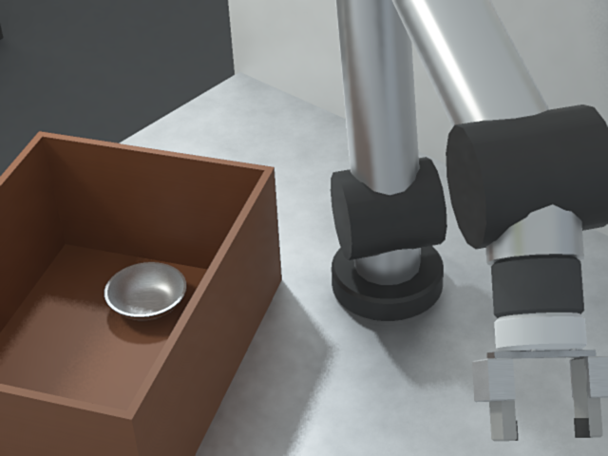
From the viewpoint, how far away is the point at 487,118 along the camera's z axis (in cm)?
97.4

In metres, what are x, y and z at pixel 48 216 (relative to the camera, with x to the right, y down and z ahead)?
(-0.316, -0.015, 1.481)

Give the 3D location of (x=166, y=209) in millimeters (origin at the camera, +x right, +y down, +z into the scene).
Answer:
(-166, -22, 1444)

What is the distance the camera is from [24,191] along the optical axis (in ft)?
4.630

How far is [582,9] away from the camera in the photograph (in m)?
1.364

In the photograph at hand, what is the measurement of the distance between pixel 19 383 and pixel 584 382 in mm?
672

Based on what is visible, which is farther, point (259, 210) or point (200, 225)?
point (200, 225)

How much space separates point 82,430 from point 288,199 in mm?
575

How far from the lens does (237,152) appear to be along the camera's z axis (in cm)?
168.8

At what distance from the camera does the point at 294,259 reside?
1497 mm

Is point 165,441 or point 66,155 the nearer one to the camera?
point 165,441

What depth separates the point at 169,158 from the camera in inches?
54.79

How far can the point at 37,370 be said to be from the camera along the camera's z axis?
135.7 centimetres

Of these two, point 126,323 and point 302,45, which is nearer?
point 126,323

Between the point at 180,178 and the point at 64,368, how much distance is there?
0.257 metres

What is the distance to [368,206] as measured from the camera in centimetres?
132.4

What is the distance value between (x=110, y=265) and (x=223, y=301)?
284 millimetres
